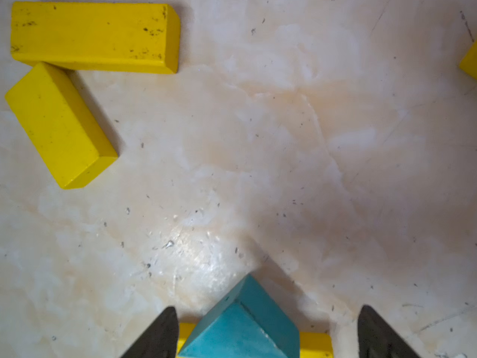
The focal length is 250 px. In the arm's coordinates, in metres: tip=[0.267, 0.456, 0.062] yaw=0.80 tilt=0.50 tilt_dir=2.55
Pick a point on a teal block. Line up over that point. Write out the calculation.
Teal block: at (246, 332)
Spot straight below the gripper: (273, 279)
Gap right in the picture ≈ -0.011 m
Gap up in the picture ≈ -0.016 m
Picture right, in the arm's axes = (cos(yaw), sin(yaw)) = (cos(0.80), sin(0.80)) = (0.697, 0.717)
Picture up, in the arm's axes = (-sin(yaw), cos(yaw)) = (-0.717, 0.697)
Move = gap right · picture right + gap up · picture up = -0.011 · (0.697, 0.717) + (-0.016) · (-0.717, 0.697) = (0.004, -0.019) m
Goal = tip + move = (0.267, 0.456) + (0.004, -0.019) = (0.271, 0.437) m
Length of the move = √(0.004² + (-0.019)²) = 0.019 m
Lined up before the move (within 0.02 m)? 0.019 < 0.02, so yes
